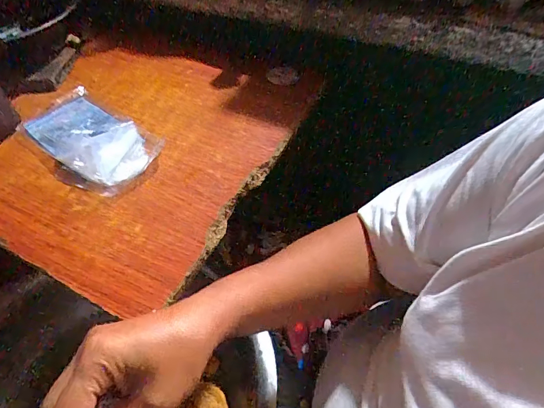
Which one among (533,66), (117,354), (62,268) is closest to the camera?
(117,354)

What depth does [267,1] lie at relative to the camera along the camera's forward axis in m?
0.51

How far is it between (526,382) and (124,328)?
232 millimetres

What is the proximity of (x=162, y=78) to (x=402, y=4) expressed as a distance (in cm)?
33.4

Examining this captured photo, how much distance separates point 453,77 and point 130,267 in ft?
1.36

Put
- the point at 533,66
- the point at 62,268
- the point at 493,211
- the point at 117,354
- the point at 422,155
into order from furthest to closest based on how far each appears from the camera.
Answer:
the point at 422,155
the point at 533,66
the point at 62,268
the point at 493,211
the point at 117,354

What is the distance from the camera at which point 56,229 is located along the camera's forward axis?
0.39 meters

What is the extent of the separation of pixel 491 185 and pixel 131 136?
387 mm

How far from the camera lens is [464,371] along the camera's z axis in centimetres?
23.6

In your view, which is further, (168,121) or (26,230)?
(168,121)

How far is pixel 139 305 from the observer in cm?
33.6

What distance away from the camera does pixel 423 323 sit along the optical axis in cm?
26.9

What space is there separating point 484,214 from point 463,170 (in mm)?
42

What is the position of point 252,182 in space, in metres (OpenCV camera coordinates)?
(-0.023, -0.025, 0.438)

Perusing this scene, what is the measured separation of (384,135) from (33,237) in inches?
16.67

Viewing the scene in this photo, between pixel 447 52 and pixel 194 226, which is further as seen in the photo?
pixel 447 52

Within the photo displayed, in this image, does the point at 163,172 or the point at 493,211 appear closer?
the point at 493,211

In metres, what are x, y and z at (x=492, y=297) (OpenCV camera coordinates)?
(0.126, 0.054, 0.231)

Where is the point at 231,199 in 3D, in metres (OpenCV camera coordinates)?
(-0.046, -0.005, 0.416)

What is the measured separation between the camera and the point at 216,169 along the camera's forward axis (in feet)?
1.45

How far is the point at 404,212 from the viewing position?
1.081 feet

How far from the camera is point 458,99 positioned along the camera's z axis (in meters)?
0.47

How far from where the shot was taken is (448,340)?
0.815ft
